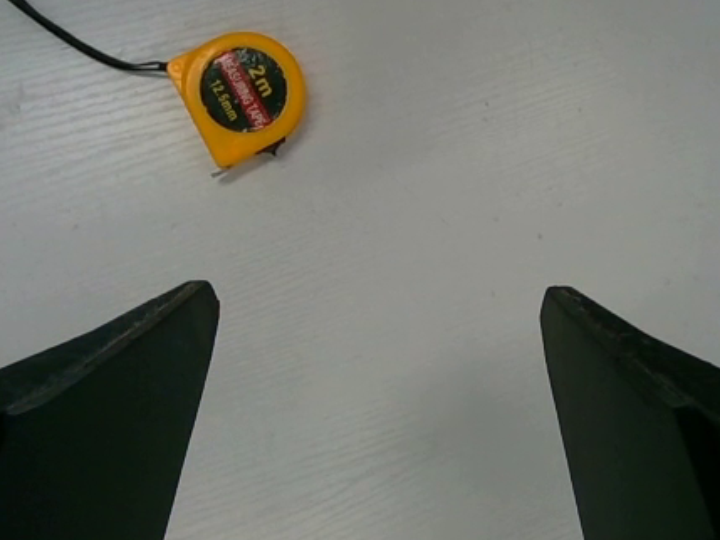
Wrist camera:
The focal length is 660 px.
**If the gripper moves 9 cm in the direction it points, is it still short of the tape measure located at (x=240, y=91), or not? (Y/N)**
Y

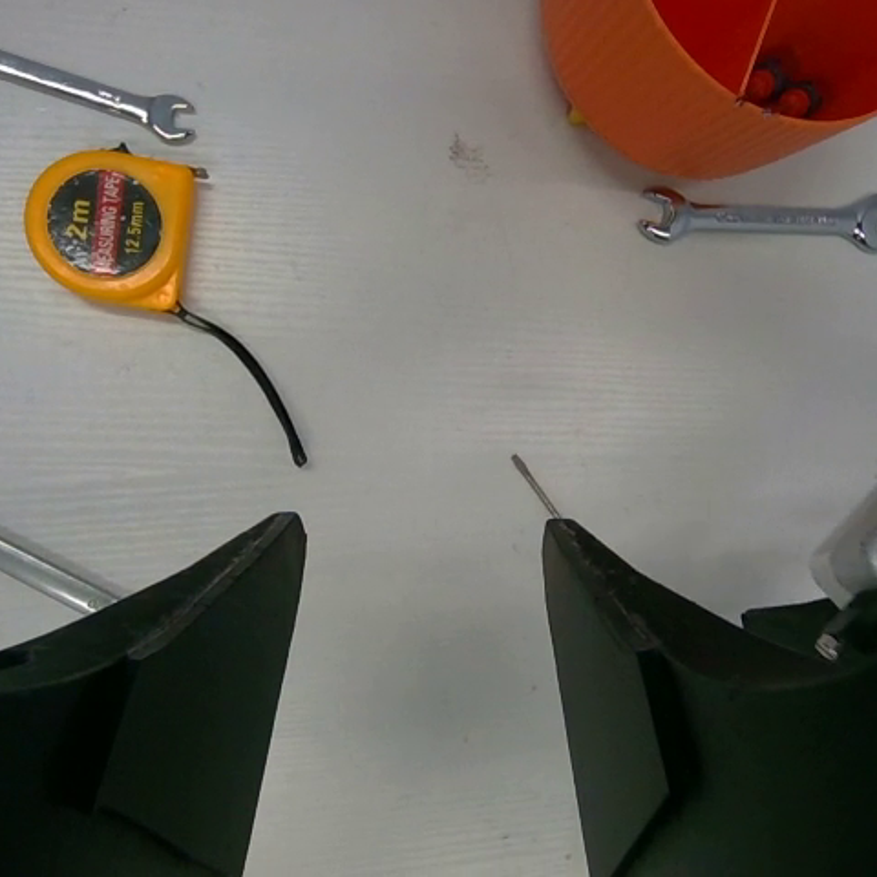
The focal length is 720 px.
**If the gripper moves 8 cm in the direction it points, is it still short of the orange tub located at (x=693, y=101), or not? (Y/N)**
Y

